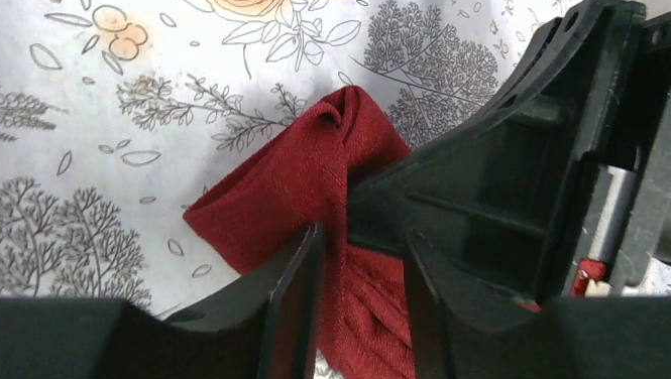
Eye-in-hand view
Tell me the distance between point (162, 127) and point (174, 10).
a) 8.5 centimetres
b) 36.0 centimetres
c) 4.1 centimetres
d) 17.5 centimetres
c)
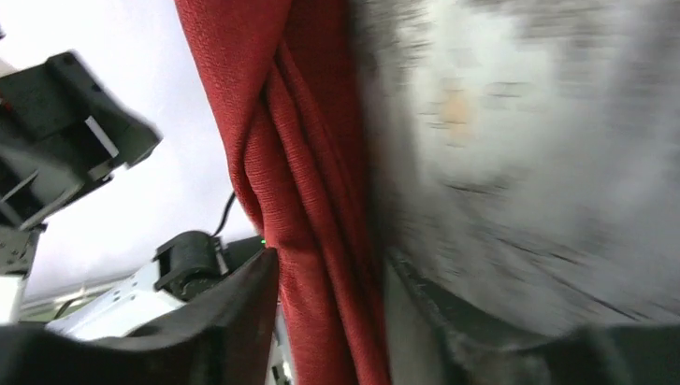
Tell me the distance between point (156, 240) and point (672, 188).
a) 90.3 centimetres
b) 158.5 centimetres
a)
